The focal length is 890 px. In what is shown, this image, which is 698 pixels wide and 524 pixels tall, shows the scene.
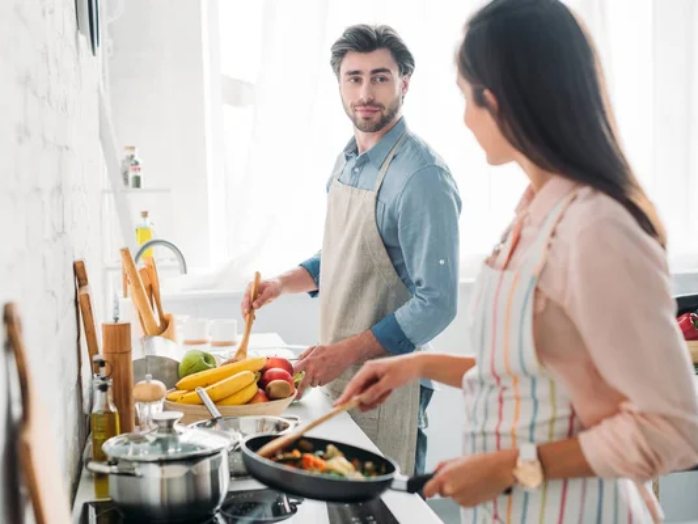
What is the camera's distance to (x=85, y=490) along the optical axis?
1.54m

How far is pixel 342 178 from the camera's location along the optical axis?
259 cm

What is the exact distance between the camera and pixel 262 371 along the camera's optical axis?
6.55 feet

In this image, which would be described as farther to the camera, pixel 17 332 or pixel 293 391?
pixel 293 391

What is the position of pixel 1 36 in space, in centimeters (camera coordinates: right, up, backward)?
(-34, 22, -87)

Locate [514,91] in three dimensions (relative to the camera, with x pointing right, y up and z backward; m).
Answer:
(0.20, 0.21, -1.09)

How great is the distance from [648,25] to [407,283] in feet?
8.38

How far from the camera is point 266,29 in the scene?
384cm

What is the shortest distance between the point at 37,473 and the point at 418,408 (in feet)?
5.06

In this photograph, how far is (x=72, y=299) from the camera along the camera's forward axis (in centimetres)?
165

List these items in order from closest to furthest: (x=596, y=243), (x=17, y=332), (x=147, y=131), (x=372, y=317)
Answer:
(x=17, y=332)
(x=596, y=243)
(x=372, y=317)
(x=147, y=131)

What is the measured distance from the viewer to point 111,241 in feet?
12.3

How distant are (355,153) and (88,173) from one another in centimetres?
78

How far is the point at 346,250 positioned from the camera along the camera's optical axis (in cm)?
242

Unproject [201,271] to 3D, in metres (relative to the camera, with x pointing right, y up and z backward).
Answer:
(-0.65, -0.04, -3.90)

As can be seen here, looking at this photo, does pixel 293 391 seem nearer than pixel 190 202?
Yes

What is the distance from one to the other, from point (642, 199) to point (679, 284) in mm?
3377

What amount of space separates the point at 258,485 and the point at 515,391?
612mm

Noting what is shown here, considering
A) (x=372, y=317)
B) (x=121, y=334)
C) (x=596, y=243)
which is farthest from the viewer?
(x=372, y=317)

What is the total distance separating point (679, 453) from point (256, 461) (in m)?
0.53

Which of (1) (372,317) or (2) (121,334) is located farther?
(1) (372,317)

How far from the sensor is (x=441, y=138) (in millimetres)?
4027

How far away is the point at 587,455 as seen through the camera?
1.05 metres
